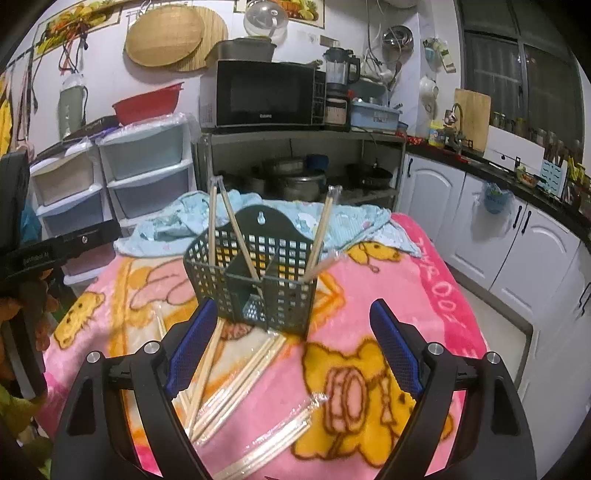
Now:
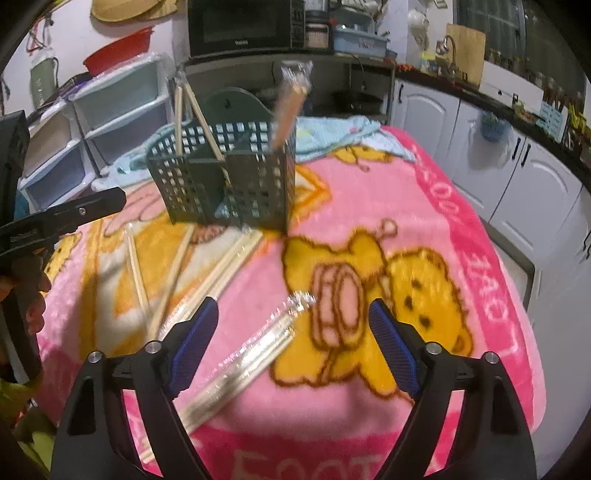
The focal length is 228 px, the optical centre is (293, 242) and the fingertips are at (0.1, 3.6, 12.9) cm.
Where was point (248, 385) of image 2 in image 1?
[274, 458]
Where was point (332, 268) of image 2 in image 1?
[343, 372]
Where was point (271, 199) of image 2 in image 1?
[296, 313]
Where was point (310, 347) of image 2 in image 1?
[323, 432]
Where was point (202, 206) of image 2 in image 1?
[233, 308]
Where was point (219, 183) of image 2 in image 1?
[251, 293]
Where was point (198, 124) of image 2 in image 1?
[231, 230]
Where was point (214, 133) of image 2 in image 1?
[247, 242]
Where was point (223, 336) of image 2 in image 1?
[253, 422]
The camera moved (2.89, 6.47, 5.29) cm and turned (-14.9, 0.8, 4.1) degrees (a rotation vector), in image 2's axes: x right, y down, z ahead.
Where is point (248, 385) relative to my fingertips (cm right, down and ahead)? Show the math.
Same point in image 1: (274, 458)
Lens distortion: too large to triangulate
Estimated depth ≈ 15.9 cm
Right of the camera ≈ -3.7 cm
Down from the camera ≈ 11.8 cm
From the fingertips = (right, down, depth) - fingertips = (-3.7, 11.8, 15.9) - (0.1, 3.6, 12.9) = (-3.8, 8.2, 3.0) cm
Would the fingertips close on that exact spot? no
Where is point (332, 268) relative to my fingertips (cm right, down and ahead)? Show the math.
Same point in image 1: (343, 372)
Lens distortion: too large to triangulate
Estimated depth ≈ 24.0 cm
Right of the camera = (x - centre x) * depth / focal length = (332 - 293) * 24.0 / 228 = 4.1 cm
Down from the camera = (y - centre y) * depth / focal length = (268 - 242) * 24.0 / 228 = 2.7 cm
From the fingertips = (right, down, depth) - fingertips = (4.1, 2.7, 24.0) - (0.1, 3.6, 12.9) = (4.0, -0.9, 11.1) cm
Would the fingertips close on that exact spot? no
